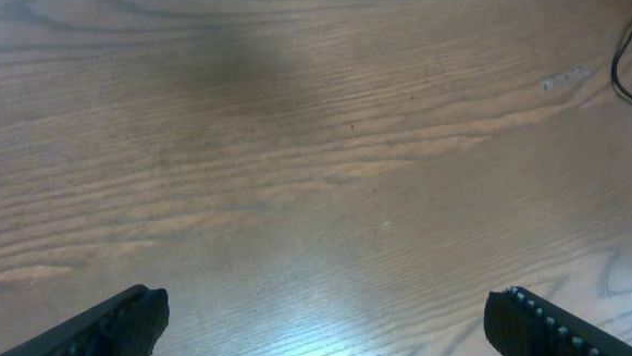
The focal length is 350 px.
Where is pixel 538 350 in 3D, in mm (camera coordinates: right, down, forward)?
(50, 39, 77)

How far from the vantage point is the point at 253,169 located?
35.6 cm

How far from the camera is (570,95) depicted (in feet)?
1.449

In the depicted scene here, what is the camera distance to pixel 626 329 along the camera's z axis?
0.397 m

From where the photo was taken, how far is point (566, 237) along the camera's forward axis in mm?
404

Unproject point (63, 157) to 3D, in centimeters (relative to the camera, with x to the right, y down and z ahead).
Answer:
(-23.0, -1.9, 32.8)

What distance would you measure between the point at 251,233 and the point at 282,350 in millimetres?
113

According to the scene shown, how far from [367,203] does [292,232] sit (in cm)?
8.4

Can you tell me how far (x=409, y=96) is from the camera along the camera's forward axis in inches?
15.76

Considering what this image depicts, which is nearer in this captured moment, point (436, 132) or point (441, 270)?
point (441, 270)

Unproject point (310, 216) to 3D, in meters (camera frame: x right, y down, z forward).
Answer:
(-0.005, 0.038, 0.357)

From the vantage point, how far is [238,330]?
327 millimetres

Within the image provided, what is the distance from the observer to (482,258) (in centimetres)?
38.1

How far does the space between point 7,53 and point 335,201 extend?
338 mm

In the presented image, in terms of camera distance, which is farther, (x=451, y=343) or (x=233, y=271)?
(x=451, y=343)

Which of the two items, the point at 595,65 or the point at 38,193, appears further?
the point at 595,65

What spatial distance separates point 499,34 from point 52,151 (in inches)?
20.11

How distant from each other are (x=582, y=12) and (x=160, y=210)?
58.9 centimetres

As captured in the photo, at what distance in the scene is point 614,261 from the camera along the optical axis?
1.343 feet

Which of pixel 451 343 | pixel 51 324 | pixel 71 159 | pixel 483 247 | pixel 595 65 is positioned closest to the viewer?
pixel 51 324

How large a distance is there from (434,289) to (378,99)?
8.40 inches

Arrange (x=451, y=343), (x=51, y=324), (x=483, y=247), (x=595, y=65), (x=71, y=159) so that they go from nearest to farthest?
(x=51, y=324) < (x=71, y=159) < (x=451, y=343) < (x=483, y=247) < (x=595, y=65)

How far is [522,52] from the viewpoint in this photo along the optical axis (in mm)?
440
